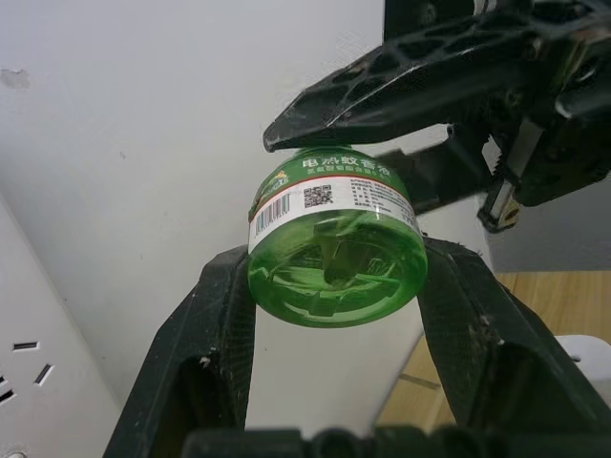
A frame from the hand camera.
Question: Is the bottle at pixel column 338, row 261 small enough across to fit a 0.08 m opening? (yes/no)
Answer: yes

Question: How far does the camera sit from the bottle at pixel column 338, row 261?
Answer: 8.2 cm

